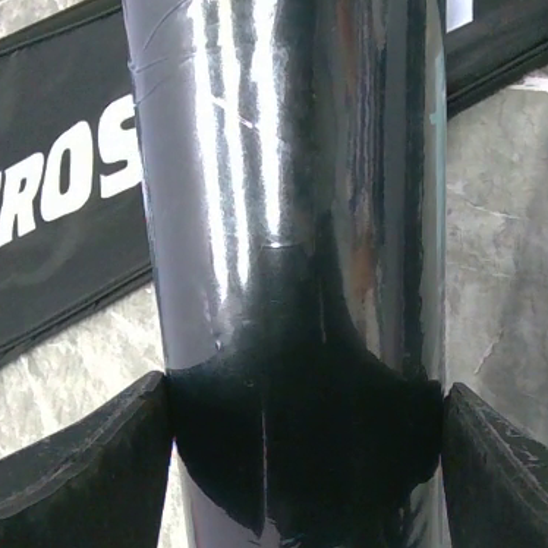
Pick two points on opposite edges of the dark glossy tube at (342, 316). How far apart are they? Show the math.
Actual span: about 5.7 cm
Opposite edges: (161, 316), (441, 316)
Apparent span = 441 - 161 = 280 px
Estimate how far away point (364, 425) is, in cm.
12.4
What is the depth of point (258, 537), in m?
0.13
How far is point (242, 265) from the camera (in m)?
0.12
